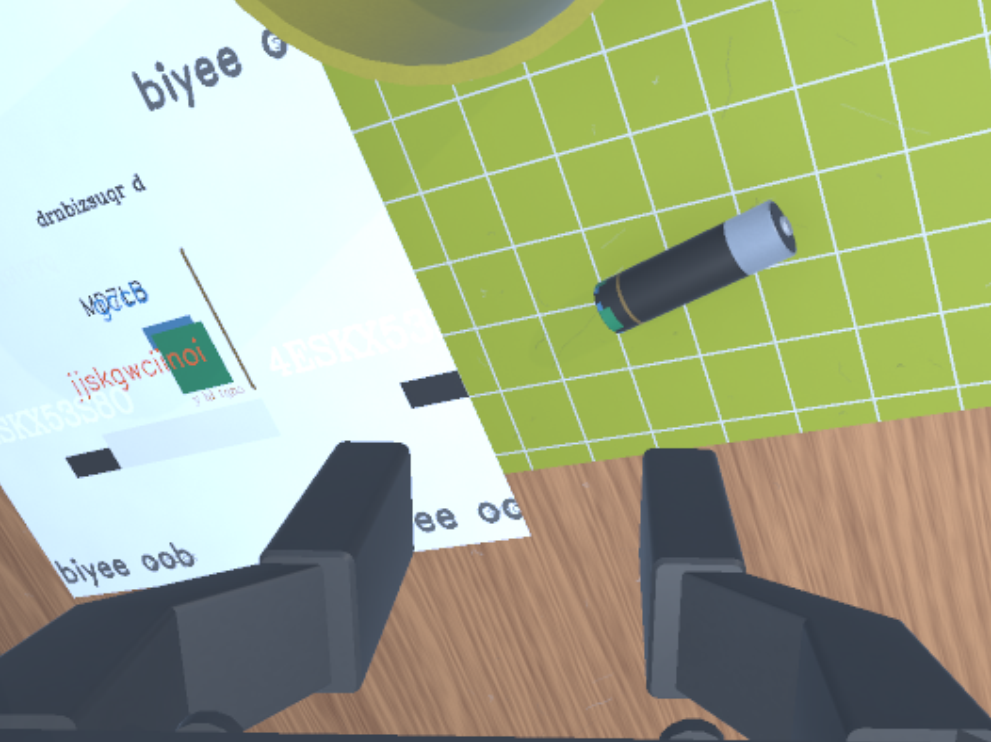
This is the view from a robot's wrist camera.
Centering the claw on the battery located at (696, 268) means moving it 1.3 inches to the right and 0.4 inches up.
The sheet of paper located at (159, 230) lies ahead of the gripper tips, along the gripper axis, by 6.1 inches.
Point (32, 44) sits 8.9 inches from the gripper's fingertips.
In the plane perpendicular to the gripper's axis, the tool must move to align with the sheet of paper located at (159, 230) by 4.9 inches to the left and 0.3 inches up.
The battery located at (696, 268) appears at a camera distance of 8.3 inches.
